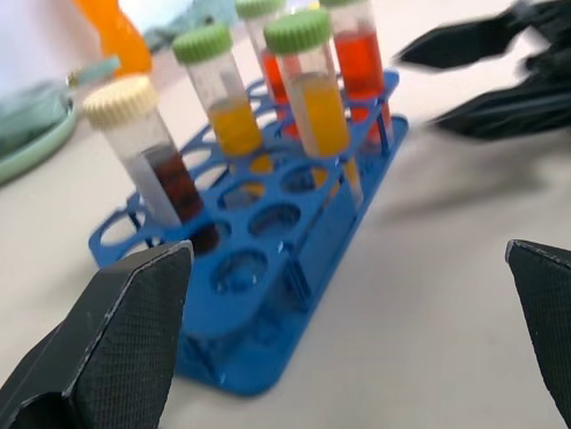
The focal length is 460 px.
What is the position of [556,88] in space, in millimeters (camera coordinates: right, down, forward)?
(147, -69, 240)

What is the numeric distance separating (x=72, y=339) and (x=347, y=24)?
261mm

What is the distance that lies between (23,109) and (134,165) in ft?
1.151

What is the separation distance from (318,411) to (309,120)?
0.146 meters

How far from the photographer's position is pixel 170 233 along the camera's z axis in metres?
0.246

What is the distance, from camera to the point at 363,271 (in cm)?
24.5

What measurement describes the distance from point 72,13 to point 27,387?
0.738m

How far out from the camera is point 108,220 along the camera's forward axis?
272mm

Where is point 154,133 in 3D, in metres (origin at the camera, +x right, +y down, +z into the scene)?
(-0.063, -0.039, 0.224)

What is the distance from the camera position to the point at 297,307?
23.1 cm

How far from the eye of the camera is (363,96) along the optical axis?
1.000ft

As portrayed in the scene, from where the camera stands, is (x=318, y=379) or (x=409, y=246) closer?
(x=318, y=379)

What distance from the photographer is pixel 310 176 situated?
259mm

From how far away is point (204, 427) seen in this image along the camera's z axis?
0.199 m

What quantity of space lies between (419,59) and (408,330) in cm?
19.4

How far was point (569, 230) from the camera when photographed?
0.222 metres

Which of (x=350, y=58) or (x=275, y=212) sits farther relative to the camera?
(x=350, y=58)

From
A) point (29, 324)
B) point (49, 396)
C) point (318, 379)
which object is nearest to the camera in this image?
point (49, 396)

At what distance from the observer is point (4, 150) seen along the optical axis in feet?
1.638

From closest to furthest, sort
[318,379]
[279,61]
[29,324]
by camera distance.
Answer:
[318,379]
[279,61]
[29,324]

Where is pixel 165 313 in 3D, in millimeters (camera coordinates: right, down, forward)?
(-22, 18, 86)

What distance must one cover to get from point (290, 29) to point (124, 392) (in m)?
0.191

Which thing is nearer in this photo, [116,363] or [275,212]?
[116,363]
